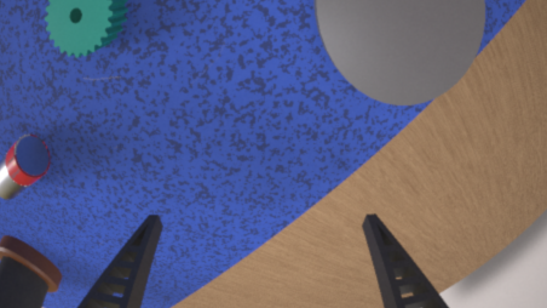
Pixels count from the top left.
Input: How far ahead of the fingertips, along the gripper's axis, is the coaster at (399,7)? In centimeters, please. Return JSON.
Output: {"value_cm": 2.9}
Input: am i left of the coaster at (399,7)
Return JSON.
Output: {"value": true}
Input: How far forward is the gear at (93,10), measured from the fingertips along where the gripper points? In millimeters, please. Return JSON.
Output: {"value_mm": 12}
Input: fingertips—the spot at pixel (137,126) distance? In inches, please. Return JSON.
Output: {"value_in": 3.0}
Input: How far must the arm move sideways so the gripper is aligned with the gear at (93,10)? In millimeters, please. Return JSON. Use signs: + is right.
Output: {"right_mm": -59}
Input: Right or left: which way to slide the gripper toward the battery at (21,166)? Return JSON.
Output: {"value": "left"}
